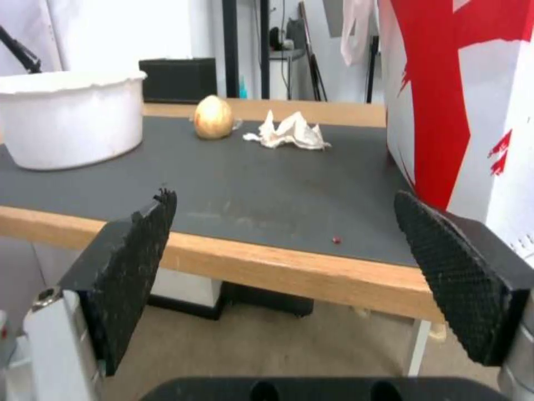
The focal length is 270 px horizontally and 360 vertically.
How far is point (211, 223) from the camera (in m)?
0.304
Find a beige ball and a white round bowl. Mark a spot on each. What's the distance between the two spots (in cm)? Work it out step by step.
Beige ball: pixel (214, 116), depth ≈ 50.2 cm
White round bowl: pixel (69, 118), depth ≈ 38.2 cm
Gap across the image ≈ 18.6 cm
Depth gap = 50.2 - 38.2 = 12.0 cm
Distance = sqrt(gap across the image^2 + depth gap^2) = sqrt(18.6^2 + 12.0^2) = 22.1 cm
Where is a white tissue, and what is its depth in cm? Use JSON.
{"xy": [293, 130], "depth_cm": 48.2}
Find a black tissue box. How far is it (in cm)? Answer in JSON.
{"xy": [175, 81], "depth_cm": 82.4}
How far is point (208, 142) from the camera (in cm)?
49.1
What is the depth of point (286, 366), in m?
1.047
